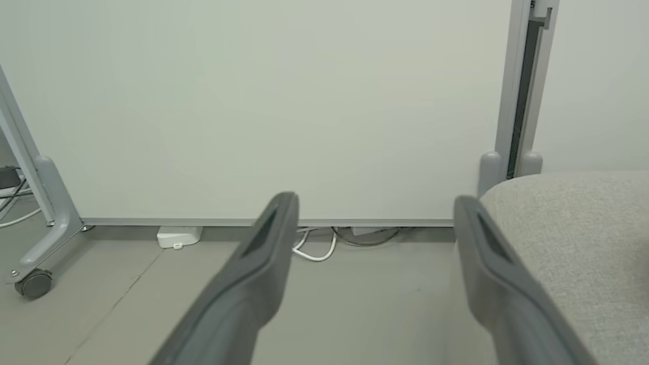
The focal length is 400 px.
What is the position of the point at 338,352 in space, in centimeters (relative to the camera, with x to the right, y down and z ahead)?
(2.3, 28.8, 66.8)

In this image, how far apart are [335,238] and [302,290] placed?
16.3 centimetres

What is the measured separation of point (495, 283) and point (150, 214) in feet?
3.204

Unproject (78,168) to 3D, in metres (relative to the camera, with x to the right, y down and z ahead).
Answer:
(-0.528, -0.029, 0.921)

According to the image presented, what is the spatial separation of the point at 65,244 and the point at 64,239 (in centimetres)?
9.0

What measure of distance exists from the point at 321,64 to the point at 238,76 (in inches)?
6.10

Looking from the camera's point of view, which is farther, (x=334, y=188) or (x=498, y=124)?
(x=334, y=188)

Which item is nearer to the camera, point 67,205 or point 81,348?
point 81,348

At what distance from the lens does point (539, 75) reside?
63.7cm

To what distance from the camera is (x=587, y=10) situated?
0.571 meters

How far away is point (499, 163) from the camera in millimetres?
729

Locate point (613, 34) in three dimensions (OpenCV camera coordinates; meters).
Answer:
(0.468, -0.243, 0.579)

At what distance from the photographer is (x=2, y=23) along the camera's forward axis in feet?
2.549

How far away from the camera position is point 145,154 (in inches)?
34.23

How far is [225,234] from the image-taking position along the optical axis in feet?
3.299

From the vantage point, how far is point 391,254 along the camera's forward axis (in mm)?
867

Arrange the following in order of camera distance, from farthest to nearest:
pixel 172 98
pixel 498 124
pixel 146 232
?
pixel 146 232
pixel 172 98
pixel 498 124

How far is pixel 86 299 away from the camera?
860 mm

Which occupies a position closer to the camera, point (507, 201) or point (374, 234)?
point (507, 201)

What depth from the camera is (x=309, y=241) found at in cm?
94.2

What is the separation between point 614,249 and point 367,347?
46.6cm

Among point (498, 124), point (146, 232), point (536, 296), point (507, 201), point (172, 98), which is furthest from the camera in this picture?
point (146, 232)

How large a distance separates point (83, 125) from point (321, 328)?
0.627 meters
